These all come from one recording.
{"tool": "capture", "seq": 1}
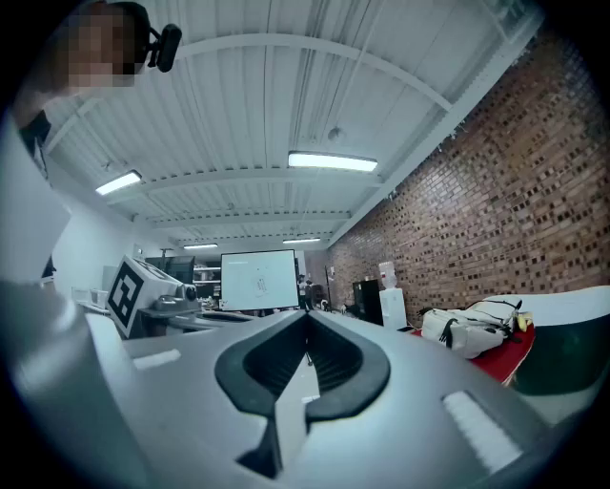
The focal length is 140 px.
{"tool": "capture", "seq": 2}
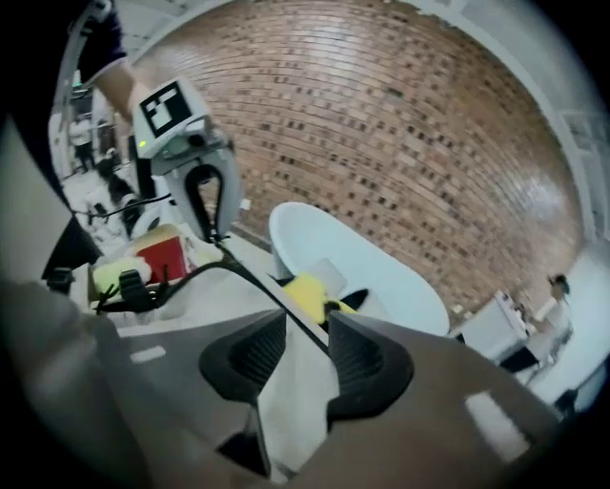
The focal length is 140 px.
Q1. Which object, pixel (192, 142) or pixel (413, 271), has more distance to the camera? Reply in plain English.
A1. Pixel (413, 271), by depth.

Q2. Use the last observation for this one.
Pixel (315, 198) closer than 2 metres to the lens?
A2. yes

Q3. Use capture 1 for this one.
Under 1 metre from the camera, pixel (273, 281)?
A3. no

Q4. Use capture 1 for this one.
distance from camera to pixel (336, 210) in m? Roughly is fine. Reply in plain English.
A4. The depth is 3.6 metres.

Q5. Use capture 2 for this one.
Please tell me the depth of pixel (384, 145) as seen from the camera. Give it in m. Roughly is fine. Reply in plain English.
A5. Somewhere near 0.7 metres.

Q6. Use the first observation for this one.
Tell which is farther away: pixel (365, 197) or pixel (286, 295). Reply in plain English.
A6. My answer is pixel (365, 197).

